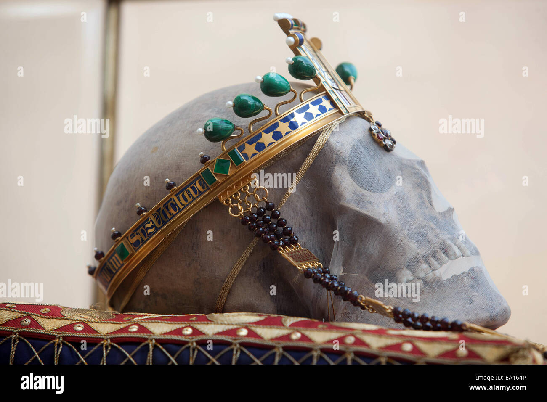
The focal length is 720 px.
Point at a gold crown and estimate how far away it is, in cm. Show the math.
Pixel: (243, 151)
Endpoints: (96, 278), (350, 64)
Apparent span = √((350 - 96)² + (278 - 64)²) = 332 px
Physical span ≈ 17.6 cm
Distance from the camera = focal length × physical span / apparent span = 720 × 17.6 / 332 = 38.2 cm
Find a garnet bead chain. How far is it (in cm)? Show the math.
Pixel: (323, 273)
Endpoints: (224, 203), (461, 331)
Apparent span = √((461 - 224)² + (331 - 203)²) = 269 px
Physical span ≈ 13.7 cm
Distance from the camera = focal length × physical span / apparent span = 720 × 13.7 / 269 = 36.7 cm
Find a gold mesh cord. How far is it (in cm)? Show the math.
Pixel: (285, 198)
Endpoints: (214, 309), (344, 119)
Apparent span = √((344 - 214)² + (309 - 119)²) = 230 px
Physical span ≈ 12.3 cm
Distance from the camera = focal length × physical span / apparent span = 720 × 12.3 / 230 = 38.5 cm
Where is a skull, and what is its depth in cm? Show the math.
Pixel: (325, 218)
Endpoints: (105, 198), (479, 257)
Apparent span = √((479 - 105)² + (257 - 198)²) = 379 px
Physical span ≈ 20.2 cm
Distance from the camera = focal length × physical span / apparent span = 720 × 20.2 / 379 = 38.4 cm
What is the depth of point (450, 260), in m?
0.369
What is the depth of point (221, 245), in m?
0.383
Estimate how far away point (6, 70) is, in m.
0.575
